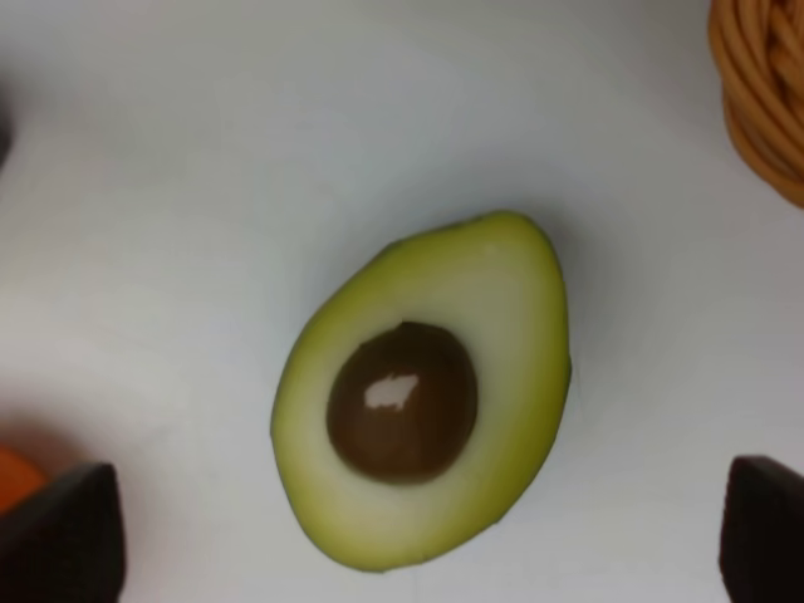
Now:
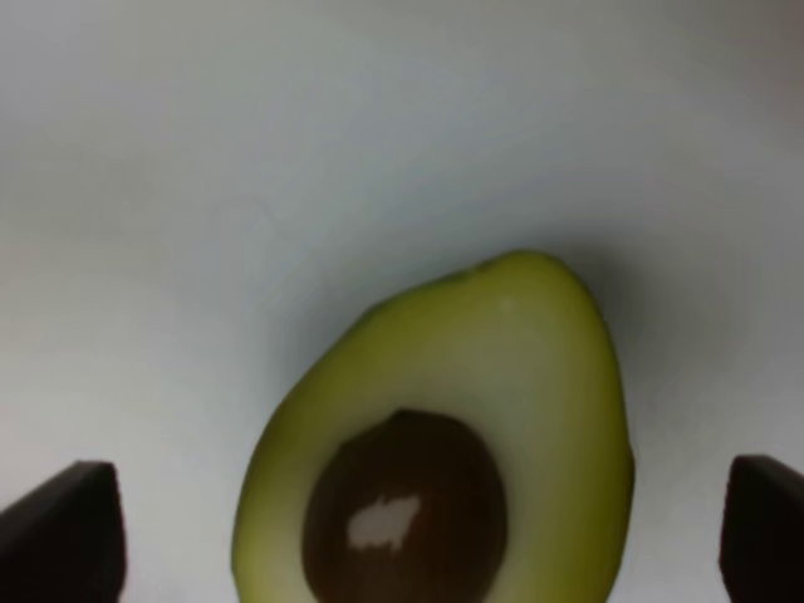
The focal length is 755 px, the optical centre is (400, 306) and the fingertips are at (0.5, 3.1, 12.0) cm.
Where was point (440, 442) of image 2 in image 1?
[434, 342]
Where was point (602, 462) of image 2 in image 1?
[548, 366]
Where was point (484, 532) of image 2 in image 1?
[461, 406]
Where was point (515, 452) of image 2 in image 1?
[486, 355]
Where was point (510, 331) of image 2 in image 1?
[491, 268]
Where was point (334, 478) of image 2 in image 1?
[355, 363]
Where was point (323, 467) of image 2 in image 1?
[345, 360]
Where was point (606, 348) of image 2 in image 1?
[558, 285]
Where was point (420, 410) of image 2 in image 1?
[419, 322]
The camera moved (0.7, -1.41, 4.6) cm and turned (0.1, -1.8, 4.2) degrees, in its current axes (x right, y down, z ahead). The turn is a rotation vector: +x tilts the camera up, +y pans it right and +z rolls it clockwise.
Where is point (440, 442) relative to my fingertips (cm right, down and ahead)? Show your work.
Same point in image 1: (434, 342)
Lens distortion: small
Corrected for the turn = (434, 342) rotated by (-0.1, 1.8, -4.2) degrees = (460, 340)
Parallax in y = 340 − 442 = -102 px
Pixels from centre = 340 − 306 = 34 px
Depth = (focal length × move down − pixels from centre × move ahead) ÷ parallax = (755 × (-1.41) − 34 × 4.6) ÷ (-102) = (-1064.55 − 156.4) ÷ (-102) = -1220.95 ÷ (-102) = 12.0 cm
Right of the camera = (x − centre x) × depth ÷ focal length = (440 − 400) × 12.0 ÷ 755 = 0.6 cm
Down from the camera = (y − centre y) × depth ÷ focal length = (442 − 306) × 12.0 ÷ 755 = 2.2 cm
From the fingertips = (right, down, depth) − fingertips = (0.6, 2.2, 12.0) − (0.5, 3.1, 12.0) = (0.1, -0.9, 0.0) cm
Is that point where the fingertips would close? yes
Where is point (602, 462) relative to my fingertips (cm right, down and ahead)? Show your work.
Same point in image 1: (548, 366)
Lens distortion: small
Corrected for the turn = (548, 366) rotated by (-0.1, 1.8, -4.2) degrees = (577, 356)
Parallax in y = 356 − 462 = -106 px
Pixels from centre = 356 − 306 = 50 px
Depth = (focal length × move down − pixels from centre × move ahead) ÷ parallax = (755 × (-1.41) − 50 × 4.6) ÷ (-106) = (-1064.55 − 230) ÷ (-106) = -1294.55 ÷ (-106) = 12.2 cm
Right of the camera = (x − centre x) × depth ÷ focal length = (602 − 400) × 12.2 ÷ 755 = 3.3 cm
Down from the camera = (y − centre y) × depth ÷ focal length = (462 − 306) × 12.2 ÷ 755 = 2.5 cm
From the fingertips = (right, down, depth) − fingertips = (3.3, 2.5, 12.2) − (0.5, 3.1, 12.0) = (2.8, -0.6, 0.2) cm
Is that point where the fingertips would close? maybe
